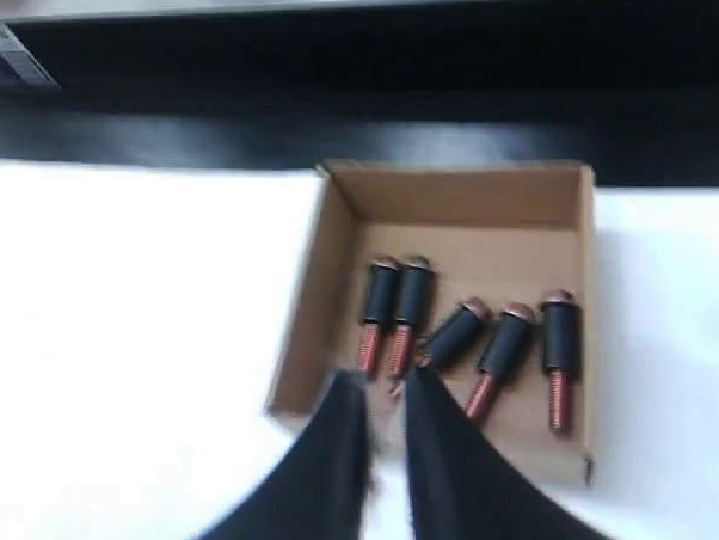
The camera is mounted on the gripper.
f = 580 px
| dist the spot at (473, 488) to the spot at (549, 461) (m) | 0.210 |
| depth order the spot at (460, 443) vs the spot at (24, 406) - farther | spot at (24, 406) |
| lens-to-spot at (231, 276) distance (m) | 0.410 |
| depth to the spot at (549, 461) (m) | 0.269 |
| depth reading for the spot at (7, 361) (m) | 0.415 |
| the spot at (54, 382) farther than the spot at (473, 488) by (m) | 0.314 |
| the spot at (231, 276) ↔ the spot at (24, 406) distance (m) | 0.153 |
